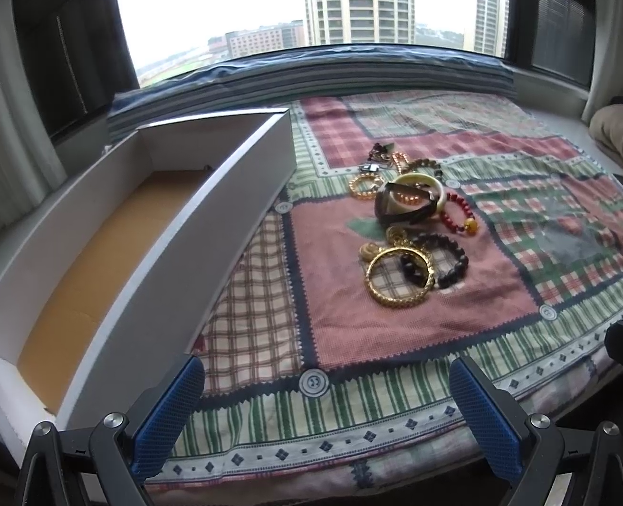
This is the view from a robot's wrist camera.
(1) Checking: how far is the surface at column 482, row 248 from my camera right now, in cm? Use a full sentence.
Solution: The range from the camera to the surface at column 482, row 248 is 30.0 cm.
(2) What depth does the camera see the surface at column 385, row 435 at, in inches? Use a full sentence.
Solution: The surface at column 385, row 435 is at a depth of 7.2 in.
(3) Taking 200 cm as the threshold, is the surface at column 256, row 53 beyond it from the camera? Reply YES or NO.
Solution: NO
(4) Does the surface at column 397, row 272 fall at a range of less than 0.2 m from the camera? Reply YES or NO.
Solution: NO
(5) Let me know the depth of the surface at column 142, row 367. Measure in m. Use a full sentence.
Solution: The camera sees the surface at column 142, row 367 at a depth of 0.188 m.
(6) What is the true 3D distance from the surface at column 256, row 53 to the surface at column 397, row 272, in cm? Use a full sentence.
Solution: The distance separating the surface at column 256, row 53 and the surface at column 397, row 272 is roughly 77.7 cm.
